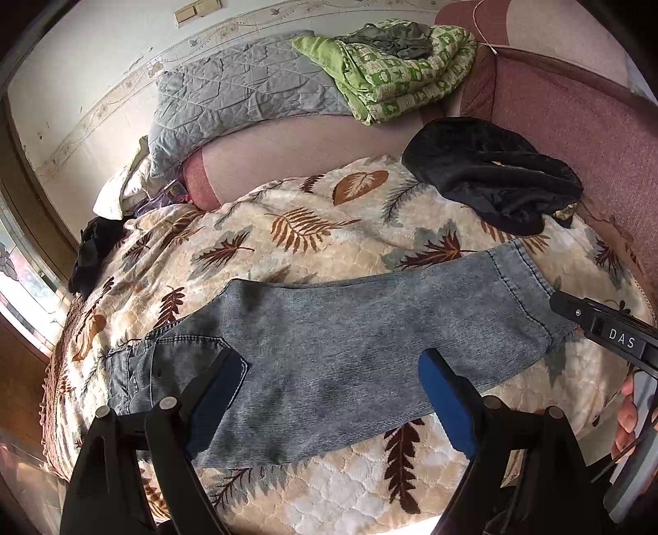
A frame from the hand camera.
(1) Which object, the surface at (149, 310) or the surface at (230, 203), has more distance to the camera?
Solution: Farther: the surface at (230, 203)
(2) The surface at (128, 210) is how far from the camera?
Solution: About 60.1 cm.
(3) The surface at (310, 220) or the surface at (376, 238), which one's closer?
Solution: The surface at (376, 238) is nearer the lens.
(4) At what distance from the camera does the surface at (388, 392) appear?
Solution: It's about 22.5 cm away.
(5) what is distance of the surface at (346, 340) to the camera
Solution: Approximately 26.9 cm.
